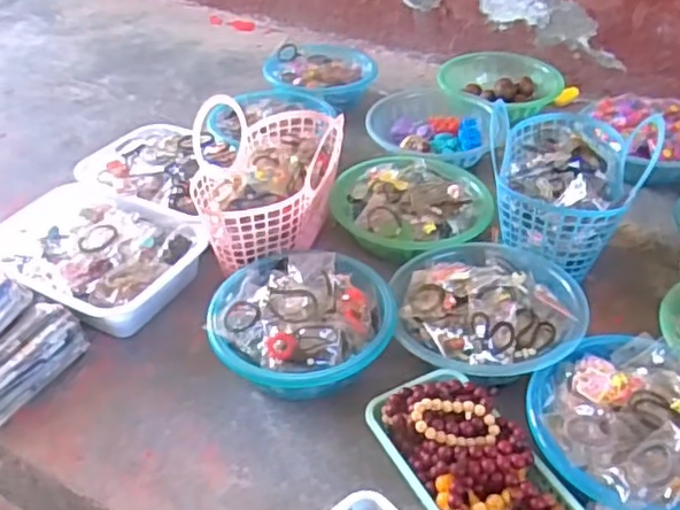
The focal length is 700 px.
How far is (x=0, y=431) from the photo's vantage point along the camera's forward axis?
2.644 feet

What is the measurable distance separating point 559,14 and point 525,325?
850 mm

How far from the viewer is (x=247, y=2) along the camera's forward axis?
1.80 meters

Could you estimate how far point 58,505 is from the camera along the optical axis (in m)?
0.80

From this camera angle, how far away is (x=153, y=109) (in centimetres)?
144.4

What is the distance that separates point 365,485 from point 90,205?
573 millimetres

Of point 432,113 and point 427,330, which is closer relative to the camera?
point 427,330

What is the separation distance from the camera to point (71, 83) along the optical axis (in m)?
1.52

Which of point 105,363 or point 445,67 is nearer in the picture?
point 105,363

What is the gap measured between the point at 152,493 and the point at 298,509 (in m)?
0.16

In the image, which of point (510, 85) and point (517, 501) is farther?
point (510, 85)

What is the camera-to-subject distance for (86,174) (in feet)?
3.56

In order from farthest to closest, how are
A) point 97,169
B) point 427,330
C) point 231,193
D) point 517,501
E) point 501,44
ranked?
point 501,44, point 97,169, point 231,193, point 427,330, point 517,501

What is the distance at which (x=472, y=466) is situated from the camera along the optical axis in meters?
0.69

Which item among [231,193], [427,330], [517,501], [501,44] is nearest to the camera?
[517,501]

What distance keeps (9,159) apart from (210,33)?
68.4 centimetres

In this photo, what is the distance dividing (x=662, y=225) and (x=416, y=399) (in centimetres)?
58.7

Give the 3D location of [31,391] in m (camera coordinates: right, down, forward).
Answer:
(-0.369, 0.163, 0.843)

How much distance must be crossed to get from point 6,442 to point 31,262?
24.8 cm

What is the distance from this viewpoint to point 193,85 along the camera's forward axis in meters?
1.53

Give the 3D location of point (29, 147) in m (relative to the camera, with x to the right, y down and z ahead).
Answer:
(-0.568, -0.196, 1.286)

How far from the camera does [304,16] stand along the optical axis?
1.77 meters

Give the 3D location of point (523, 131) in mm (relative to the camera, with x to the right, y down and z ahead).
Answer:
(278, -187, 1067)
